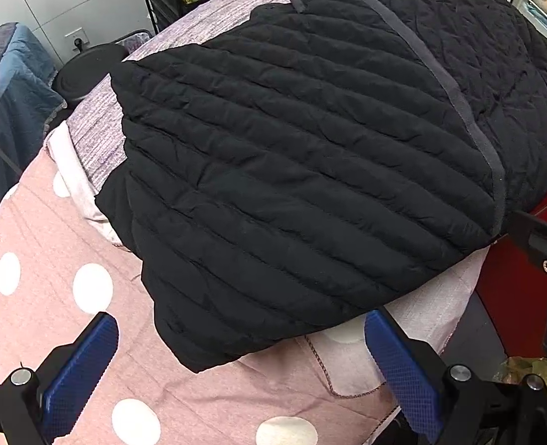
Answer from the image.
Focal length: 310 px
[request] Camera distance of the black quilted jacket near column 319, row 156? Report lengths in cm. Use a full sentence.
[reply] In this image, the depth of the black quilted jacket near column 319, row 156 is roughly 20.7 centimetres.
[request] How far does the camera sit from the spot at pixel column 69, row 366? Report lengths in cm. Use a full sentence.
[reply] The z-distance from the camera to the spot at pixel column 69, row 366 is 6.7 centimetres.
[request] how far apart the black quilted jacket near column 319, row 156 and the spot at pixel column 69, row 366
Report lengths in cm. Use a full sentence.
[reply] The black quilted jacket near column 319, row 156 and the spot at pixel column 69, row 366 sit about 18.8 centimetres from each other.
[request] distance from the spot at pixel column 389, row 43 to the spot at pixel column 142, row 376? Report lengths in cm. Use a full sentence.
[reply] The distance separating the spot at pixel column 389, row 43 and the spot at pixel column 142, row 376 is roughly 46.4 centimetres.
[request] From where the camera is, is the spot at pixel column 142, row 376 the more distant one compared to the spot at pixel column 389, row 43? (Y/N)
[reply] Y
[request] farther from camera: the spot at pixel column 486, row 315 than the spot at pixel column 205, row 304? (Y/N)
[reply] Y
[request] distance camera the spot at pixel column 356, row 39
Report lengths in cm. Use a full sentence.
[reply] The estimated depth of the spot at pixel column 356, row 39 from the camera is 20.8 centimetres.
